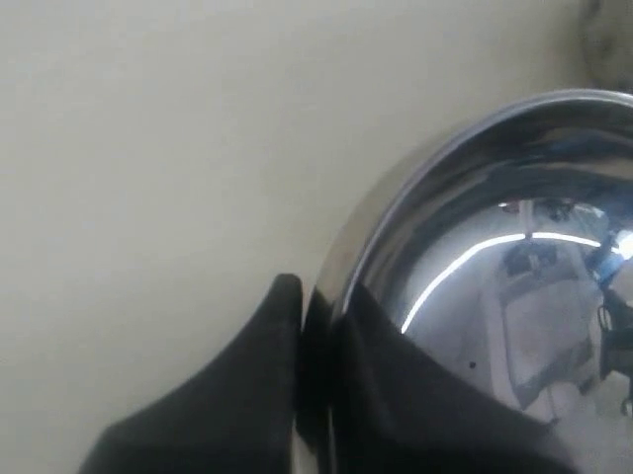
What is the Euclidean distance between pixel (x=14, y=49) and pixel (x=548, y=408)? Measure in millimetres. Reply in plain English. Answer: As the crow flies, pixel (x=14, y=49) to pixel (x=548, y=408) is 223 mm.
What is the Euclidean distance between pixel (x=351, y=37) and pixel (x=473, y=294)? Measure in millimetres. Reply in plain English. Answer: As the crow flies, pixel (x=351, y=37) to pixel (x=473, y=294) is 127 mm.
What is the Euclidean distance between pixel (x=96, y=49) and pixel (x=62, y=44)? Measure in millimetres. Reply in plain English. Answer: As the crow flies, pixel (x=96, y=49) to pixel (x=62, y=44) is 12 mm.
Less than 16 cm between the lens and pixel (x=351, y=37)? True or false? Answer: false
